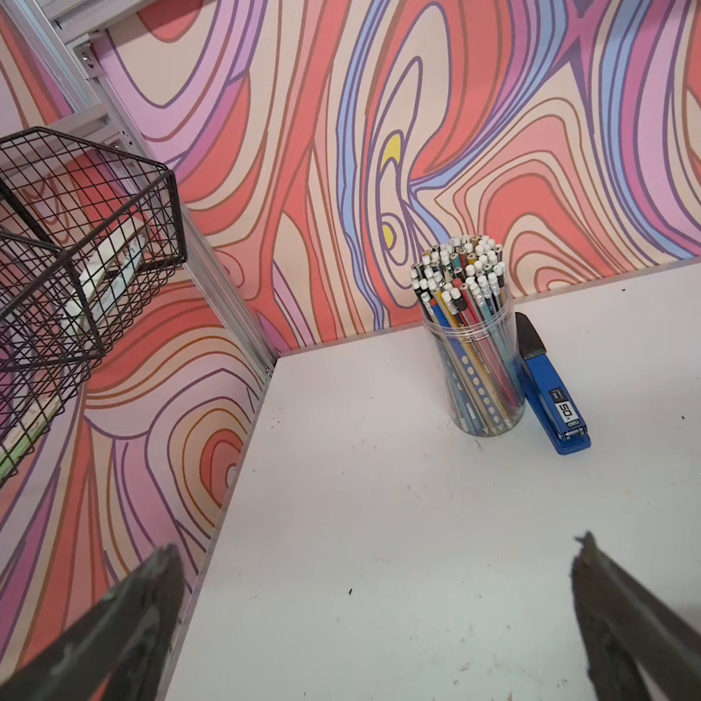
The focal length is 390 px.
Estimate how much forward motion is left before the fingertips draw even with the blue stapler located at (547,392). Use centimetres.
27.0 centimetres.

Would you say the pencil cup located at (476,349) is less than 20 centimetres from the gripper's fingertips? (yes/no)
No.

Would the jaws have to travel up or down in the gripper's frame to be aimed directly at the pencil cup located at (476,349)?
Down.

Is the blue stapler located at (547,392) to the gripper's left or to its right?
Right.

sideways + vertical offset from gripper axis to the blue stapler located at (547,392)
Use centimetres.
17.6 centimetres to the right, 13.1 centimetres down.

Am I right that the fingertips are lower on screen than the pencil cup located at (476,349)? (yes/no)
Yes.

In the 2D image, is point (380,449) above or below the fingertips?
Above.

